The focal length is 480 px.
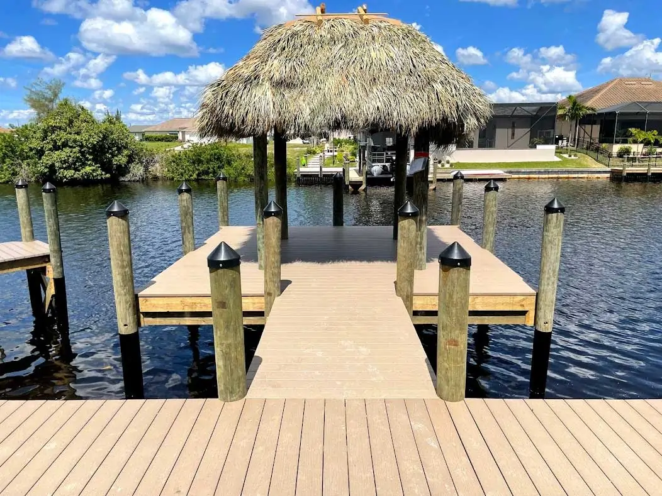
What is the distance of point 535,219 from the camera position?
2128 cm

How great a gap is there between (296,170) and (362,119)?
31382 mm

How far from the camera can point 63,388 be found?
8094 mm

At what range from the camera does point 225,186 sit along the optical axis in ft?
41.0

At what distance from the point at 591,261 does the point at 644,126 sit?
122 feet

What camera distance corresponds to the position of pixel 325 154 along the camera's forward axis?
57531 millimetres

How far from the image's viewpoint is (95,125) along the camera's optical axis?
3872 centimetres

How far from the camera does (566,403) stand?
458 centimetres

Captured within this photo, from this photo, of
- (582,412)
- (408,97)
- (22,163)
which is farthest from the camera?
(22,163)

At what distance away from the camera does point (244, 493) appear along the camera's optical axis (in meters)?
3.41

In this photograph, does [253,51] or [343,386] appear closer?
[343,386]

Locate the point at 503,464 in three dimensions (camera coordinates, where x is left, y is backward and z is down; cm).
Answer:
(-131, -370, 165)

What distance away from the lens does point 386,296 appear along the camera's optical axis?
7199 mm

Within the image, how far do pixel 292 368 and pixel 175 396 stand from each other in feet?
11.9

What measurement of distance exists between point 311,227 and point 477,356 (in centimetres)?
547

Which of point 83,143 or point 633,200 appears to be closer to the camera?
point 633,200

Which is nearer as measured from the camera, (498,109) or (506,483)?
(506,483)

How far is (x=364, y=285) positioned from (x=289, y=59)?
3947mm

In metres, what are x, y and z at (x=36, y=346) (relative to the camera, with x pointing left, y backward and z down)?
(5.84, -9.60, 1.95)

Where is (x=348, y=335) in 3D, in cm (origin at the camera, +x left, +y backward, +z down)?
(-22, -593, 107)

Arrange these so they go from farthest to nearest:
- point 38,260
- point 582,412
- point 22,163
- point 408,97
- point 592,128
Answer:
point 592,128 > point 22,163 > point 38,260 > point 408,97 > point 582,412

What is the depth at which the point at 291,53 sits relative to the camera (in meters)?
8.17

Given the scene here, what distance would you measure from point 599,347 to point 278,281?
20.7 feet
